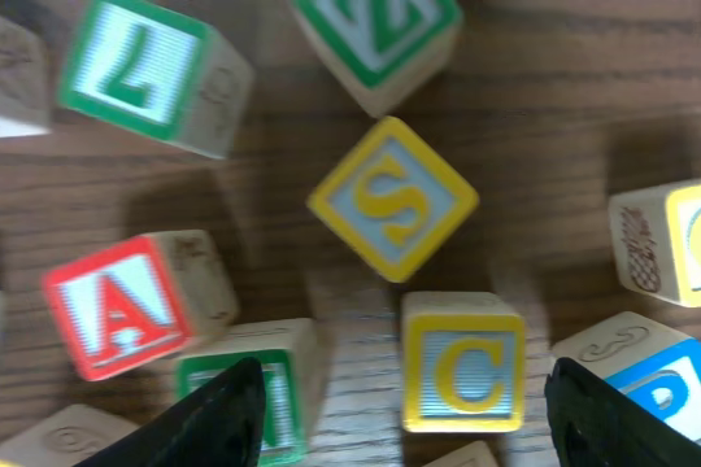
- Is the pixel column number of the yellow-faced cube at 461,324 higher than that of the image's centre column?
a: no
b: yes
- b
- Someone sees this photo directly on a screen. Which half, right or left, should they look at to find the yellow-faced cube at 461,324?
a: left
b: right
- b
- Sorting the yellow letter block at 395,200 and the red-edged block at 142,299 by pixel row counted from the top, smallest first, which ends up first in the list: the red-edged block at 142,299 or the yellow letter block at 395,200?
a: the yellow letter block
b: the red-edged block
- a
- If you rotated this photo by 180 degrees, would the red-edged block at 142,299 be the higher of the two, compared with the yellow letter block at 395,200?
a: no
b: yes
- b
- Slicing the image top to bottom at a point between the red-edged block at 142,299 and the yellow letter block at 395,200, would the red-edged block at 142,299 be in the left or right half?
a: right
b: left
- b
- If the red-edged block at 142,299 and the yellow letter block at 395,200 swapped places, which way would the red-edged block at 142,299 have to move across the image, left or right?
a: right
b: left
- a
